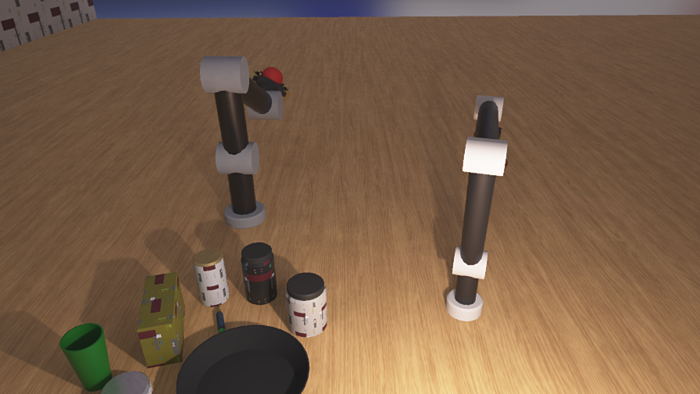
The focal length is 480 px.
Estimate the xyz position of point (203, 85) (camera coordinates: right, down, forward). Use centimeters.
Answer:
(-36.3, -27.6, 119.1)

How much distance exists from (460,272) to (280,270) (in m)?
0.463

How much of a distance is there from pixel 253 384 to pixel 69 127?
1.762 meters

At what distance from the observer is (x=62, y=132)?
6.829 ft

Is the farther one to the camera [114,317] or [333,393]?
[114,317]

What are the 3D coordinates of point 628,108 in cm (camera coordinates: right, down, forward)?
(135.2, -43.0, 233.2)

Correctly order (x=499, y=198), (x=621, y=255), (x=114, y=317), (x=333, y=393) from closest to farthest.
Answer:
(x=333, y=393), (x=114, y=317), (x=621, y=255), (x=499, y=198)

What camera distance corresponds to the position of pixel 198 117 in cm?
224.2

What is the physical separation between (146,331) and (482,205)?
66.8 cm

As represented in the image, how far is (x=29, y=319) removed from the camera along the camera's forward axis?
3.510 feet

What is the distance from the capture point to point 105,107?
93.72 inches

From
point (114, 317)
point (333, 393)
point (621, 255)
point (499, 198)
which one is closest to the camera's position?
point (333, 393)

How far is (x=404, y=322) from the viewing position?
105.6 cm

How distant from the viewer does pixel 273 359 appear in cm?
96.1

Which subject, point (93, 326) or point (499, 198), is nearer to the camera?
point (93, 326)

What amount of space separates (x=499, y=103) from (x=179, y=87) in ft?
6.666

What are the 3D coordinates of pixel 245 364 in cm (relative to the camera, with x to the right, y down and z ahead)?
(-20.6, 33.1, 94.9)

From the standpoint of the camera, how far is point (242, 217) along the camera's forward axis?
4.532 ft

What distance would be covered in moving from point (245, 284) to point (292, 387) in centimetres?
27.6

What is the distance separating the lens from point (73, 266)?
48.74 inches

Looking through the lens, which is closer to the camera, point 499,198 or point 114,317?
point 114,317

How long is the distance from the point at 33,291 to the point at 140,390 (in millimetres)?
497
